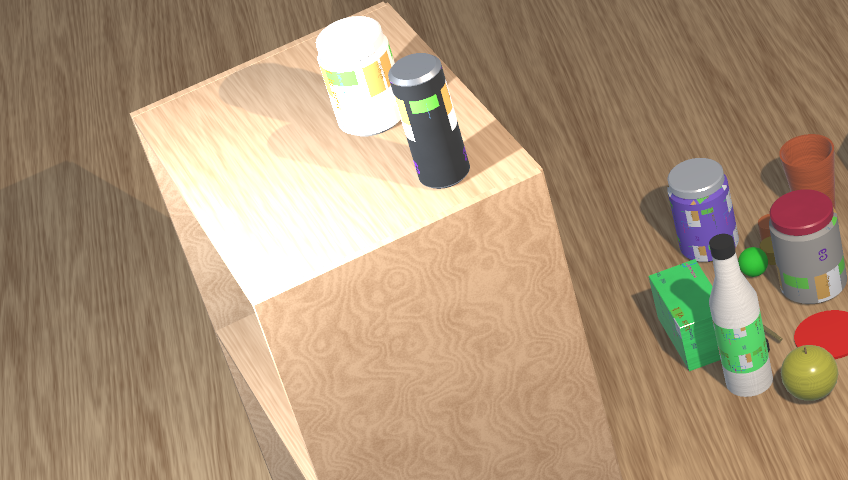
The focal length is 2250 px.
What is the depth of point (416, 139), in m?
2.208
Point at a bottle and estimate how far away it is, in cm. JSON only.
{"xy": [737, 323], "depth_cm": 277.6}
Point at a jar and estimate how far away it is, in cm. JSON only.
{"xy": [700, 206], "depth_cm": 301.0}
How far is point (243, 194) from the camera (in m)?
2.320
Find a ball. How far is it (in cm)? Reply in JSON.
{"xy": [753, 261], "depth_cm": 300.3}
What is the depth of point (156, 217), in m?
3.475
